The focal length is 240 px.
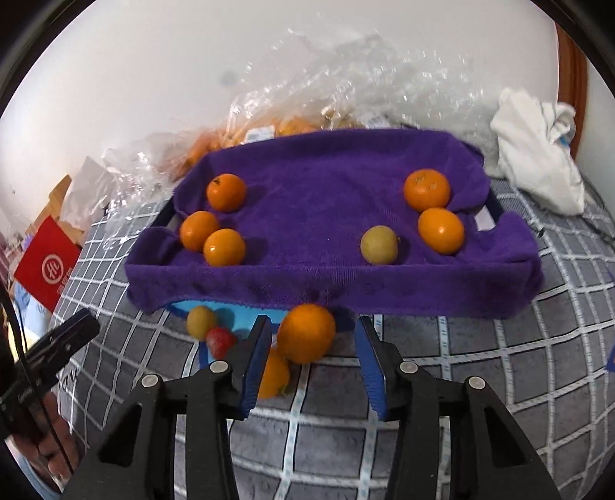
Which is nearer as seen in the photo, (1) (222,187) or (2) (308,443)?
(2) (308,443)

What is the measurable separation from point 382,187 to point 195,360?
0.729ft

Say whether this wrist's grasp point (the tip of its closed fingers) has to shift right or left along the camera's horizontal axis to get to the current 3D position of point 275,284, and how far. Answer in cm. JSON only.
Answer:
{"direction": "left", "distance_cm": 2.3}

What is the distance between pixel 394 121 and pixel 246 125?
234 mm

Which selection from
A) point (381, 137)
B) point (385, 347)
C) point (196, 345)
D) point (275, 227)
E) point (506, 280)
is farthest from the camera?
point (381, 137)

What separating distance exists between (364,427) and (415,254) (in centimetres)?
11.8

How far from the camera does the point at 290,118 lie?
328 millimetres

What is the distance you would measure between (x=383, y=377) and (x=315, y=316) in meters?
0.058

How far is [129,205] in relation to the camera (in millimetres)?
297

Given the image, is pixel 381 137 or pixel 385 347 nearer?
pixel 385 347

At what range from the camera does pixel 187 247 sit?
198 millimetres

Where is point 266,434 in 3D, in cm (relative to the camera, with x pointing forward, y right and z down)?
(10.7, -2.6, 9.8)

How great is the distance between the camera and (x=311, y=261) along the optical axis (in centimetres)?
17.6

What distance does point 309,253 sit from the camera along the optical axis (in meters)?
0.182

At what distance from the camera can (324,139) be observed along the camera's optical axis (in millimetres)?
257

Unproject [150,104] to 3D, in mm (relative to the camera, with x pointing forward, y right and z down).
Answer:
(351, -365, -355)

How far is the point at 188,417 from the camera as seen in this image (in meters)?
0.049

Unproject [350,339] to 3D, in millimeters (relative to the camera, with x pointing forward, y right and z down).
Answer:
(140, 24, 47)

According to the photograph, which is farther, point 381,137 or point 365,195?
point 381,137

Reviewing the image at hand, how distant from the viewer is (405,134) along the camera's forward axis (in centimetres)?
23.2

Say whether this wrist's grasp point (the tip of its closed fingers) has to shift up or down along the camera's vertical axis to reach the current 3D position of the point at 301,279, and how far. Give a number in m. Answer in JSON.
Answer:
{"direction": "up", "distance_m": 0.026}

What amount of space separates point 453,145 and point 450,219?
0.130 m

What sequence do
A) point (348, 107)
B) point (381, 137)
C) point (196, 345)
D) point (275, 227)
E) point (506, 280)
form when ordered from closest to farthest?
point (506, 280), point (196, 345), point (275, 227), point (381, 137), point (348, 107)

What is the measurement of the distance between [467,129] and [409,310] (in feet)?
1.062

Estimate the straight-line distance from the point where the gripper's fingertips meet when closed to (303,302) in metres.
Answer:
0.021

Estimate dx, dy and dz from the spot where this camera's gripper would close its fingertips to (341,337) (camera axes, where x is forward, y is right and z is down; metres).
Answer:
(0.012, 0.017, 0.010)

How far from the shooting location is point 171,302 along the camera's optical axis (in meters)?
0.179
